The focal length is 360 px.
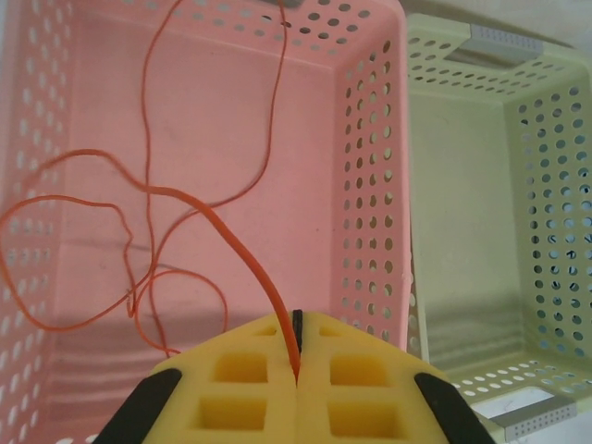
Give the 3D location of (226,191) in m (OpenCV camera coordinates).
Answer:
(-0.050, -0.021, 0.263)

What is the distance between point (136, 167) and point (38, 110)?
0.227 feet

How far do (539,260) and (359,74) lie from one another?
10.29 inches

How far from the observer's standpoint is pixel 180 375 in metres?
0.063

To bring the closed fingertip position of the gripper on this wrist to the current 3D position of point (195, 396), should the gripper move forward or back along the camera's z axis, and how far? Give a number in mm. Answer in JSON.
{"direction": "back", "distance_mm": 37}

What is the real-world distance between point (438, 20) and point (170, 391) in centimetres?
28.2

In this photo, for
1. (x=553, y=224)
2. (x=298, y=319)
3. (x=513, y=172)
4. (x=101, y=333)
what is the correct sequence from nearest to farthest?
(x=298, y=319) < (x=101, y=333) < (x=553, y=224) < (x=513, y=172)

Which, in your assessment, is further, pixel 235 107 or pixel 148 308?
pixel 235 107

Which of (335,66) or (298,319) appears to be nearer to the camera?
(298,319)

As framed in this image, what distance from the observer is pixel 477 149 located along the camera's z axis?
1.191 ft

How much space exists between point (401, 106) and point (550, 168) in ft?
0.708

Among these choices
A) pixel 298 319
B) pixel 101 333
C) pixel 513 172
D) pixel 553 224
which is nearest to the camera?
pixel 298 319

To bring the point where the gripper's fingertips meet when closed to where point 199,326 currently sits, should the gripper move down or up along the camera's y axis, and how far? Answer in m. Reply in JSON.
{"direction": "down", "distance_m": 0.044}

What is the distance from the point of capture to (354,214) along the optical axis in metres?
0.269

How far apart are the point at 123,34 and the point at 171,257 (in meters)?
0.152

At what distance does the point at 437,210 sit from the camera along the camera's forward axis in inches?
13.35

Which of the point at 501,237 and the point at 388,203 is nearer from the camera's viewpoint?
the point at 388,203

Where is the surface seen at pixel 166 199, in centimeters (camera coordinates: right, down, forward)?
(-8.8, -1.5, 24.8)

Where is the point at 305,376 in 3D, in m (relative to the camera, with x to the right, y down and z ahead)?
(0.002, 0.028, 0.064)

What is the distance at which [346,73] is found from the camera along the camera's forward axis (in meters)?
0.280

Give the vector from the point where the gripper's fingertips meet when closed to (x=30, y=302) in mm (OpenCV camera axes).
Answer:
(-137, 12, 88)

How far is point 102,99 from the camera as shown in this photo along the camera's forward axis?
0.234 metres

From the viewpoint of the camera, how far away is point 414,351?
0.754ft

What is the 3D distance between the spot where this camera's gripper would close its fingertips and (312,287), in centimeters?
19.2

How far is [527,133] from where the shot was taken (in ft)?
1.185

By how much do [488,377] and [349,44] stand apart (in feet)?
1.006

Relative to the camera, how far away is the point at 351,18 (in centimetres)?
24.0
